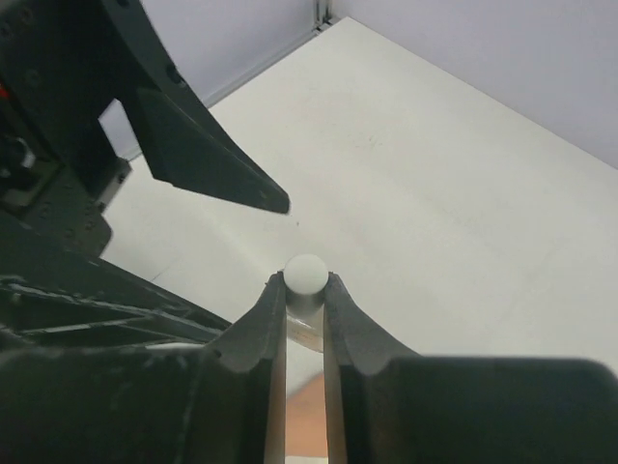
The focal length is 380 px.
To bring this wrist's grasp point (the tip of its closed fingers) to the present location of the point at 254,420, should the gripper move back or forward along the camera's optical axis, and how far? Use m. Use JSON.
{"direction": "back", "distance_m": 0.093}

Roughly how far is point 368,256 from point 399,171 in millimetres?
162

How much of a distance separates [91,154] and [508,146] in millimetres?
640

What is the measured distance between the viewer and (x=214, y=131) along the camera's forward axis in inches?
6.70

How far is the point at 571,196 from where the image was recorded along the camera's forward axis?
58.2cm

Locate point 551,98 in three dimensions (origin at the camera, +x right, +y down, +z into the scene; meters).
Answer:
(0.392, -0.224, 0.604)

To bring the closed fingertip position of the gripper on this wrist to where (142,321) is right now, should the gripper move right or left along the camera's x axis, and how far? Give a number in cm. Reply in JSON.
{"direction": "left", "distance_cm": 6.3}

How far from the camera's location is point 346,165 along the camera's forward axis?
623 mm

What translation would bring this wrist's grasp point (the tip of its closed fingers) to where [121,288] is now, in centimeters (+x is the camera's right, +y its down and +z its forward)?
(-6.2, 0.0, -2.3)

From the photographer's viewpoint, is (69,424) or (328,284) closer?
(69,424)

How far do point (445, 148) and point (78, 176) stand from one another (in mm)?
586

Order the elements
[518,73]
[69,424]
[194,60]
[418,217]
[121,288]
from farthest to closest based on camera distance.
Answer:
[194,60], [518,73], [418,217], [121,288], [69,424]

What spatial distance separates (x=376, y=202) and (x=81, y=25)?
0.49 metres

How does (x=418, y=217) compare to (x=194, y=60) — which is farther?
(x=194, y=60)

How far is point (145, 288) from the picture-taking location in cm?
13.2

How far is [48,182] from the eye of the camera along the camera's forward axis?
0.14m

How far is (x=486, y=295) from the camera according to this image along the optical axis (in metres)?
0.52

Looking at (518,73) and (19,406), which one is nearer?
(19,406)

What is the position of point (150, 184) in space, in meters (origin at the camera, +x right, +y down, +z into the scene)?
(-0.265, -0.087, 0.622)

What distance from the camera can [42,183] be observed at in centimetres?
14.1

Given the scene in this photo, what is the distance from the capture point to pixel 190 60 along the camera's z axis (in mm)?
695

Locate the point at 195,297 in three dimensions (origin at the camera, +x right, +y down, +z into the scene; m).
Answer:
(-0.161, 0.085, 0.528)

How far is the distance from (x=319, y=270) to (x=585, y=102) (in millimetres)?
646

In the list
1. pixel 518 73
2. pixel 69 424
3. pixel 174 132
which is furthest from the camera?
pixel 518 73

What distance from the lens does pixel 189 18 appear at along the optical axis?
2.100 ft

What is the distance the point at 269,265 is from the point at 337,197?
152mm

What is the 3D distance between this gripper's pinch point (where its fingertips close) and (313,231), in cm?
42.1
